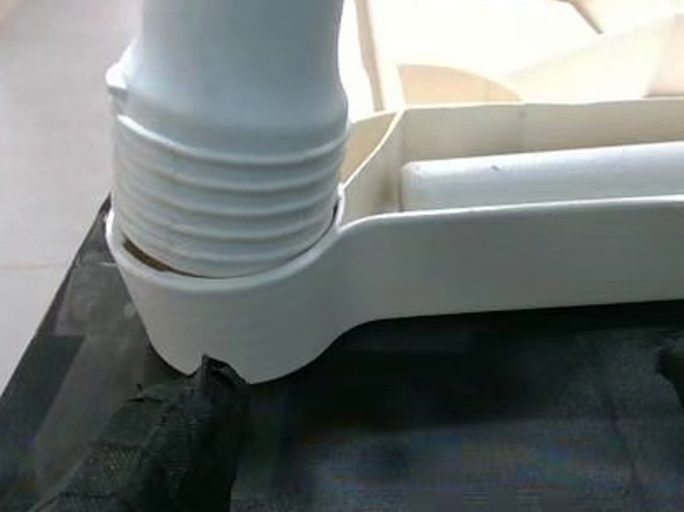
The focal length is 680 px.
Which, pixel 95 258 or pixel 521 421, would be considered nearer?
pixel 521 421

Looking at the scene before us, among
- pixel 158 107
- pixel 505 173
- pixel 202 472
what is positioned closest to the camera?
pixel 202 472

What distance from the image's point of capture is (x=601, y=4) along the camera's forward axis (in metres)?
0.348

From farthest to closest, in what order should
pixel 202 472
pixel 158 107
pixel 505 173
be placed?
pixel 505 173 > pixel 158 107 > pixel 202 472

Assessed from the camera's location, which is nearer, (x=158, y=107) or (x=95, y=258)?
(x=158, y=107)

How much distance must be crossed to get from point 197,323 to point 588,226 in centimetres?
10.5

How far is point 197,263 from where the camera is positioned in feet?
0.530

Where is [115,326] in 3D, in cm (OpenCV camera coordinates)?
(-6.5, 2.1, 20.2)

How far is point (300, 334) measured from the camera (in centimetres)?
18.1

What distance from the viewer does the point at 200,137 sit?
143mm

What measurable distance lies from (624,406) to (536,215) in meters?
0.056

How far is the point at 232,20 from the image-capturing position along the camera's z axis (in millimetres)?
135

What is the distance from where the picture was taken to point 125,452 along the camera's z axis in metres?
0.073

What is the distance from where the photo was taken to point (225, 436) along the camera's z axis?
0.296ft

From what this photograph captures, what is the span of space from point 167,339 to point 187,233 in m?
0.038

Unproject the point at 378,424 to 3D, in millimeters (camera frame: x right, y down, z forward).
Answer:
(9, 43, 169)

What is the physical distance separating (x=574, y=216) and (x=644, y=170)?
3.0cm

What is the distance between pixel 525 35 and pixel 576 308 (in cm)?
19.2

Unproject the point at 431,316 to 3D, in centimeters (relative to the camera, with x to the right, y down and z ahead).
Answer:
(2.7, 1.8, 19.7)

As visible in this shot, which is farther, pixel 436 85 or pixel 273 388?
pixel 436 85

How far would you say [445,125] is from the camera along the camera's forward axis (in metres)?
0.209

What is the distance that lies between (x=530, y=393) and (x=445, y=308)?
36mm

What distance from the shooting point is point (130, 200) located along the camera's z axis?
6.33 inches
